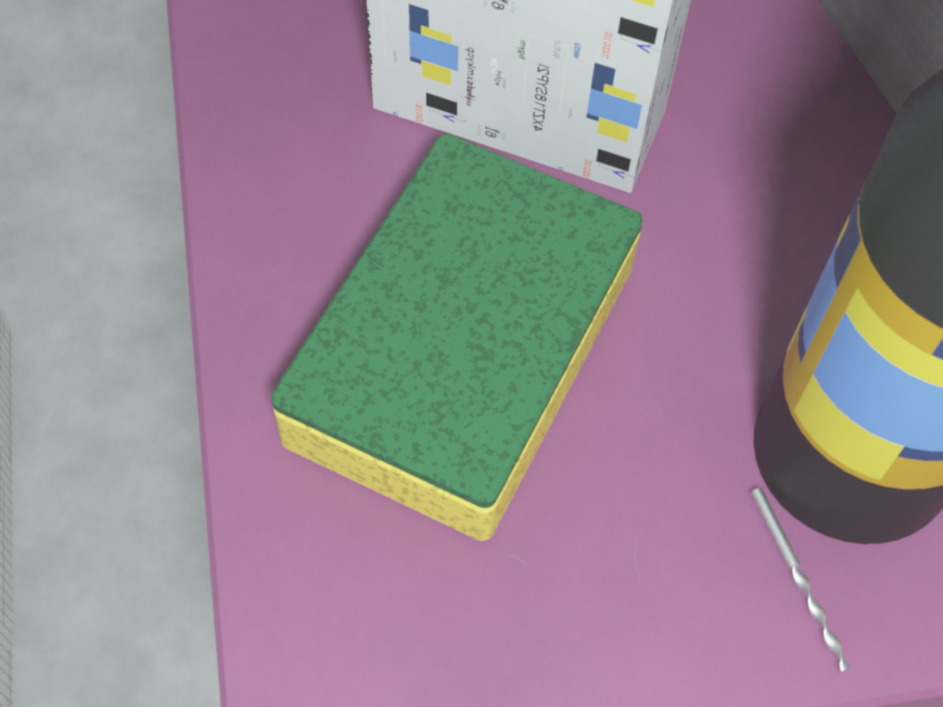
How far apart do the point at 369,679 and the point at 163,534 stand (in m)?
0.758

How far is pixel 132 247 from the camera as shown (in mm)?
1222

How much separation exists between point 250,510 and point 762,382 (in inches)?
6.26

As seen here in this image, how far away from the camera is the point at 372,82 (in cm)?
44.9

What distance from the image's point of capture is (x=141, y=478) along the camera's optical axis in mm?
1111

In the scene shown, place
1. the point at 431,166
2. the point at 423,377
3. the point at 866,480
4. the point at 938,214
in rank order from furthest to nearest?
the point at 431,166
the point at 423,377
the point at 866,480
the point at 938,214

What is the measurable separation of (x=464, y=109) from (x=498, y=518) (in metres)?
0.141

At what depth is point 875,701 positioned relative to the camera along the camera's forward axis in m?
0.366

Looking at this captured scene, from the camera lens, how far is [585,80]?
1.339 feet

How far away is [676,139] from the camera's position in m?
0.458

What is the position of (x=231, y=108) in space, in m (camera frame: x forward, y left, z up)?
(0.460, 0.082, 0.084)

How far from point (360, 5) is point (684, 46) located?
0.117 meters

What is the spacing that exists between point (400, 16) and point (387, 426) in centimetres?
13.3

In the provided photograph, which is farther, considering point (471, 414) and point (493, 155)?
point (493, 155)

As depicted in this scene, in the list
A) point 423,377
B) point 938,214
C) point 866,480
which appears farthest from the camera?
point 423,377

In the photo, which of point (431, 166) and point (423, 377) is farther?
point (431, 166)

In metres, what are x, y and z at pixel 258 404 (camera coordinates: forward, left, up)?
(0.405, 0.064, -0.015)

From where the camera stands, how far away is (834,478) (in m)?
0.361

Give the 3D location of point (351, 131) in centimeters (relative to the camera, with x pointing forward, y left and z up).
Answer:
(45.6, 4.1, 7.5)

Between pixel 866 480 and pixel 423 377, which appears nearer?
pixel 866 480

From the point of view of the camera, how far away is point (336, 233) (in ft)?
1.430

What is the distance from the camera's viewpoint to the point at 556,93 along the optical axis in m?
0.418

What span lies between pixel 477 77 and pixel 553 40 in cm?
3.6
